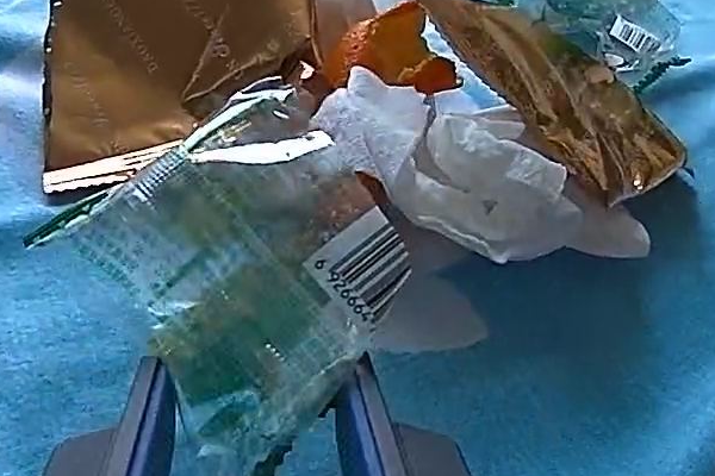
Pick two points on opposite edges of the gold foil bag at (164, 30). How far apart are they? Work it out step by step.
Real size ≈ 7.3 cm
Opposite edges: (44, 52), (313, 5)
Size in pixels = √((313 - 44)² + (52 - 5)²) = 273 px
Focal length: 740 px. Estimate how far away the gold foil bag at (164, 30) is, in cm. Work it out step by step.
Distance = focal length · real size / size in pixels = 740 · 7.3 / 273 = 19.8 cm
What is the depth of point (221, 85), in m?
0.18
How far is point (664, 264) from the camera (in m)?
0.20
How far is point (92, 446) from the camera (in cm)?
9.6
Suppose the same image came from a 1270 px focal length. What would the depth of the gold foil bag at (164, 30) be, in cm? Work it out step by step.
Distance = focal length · real size / size in pixels = 1270 · 7.3 / 273 = 34.0 cm
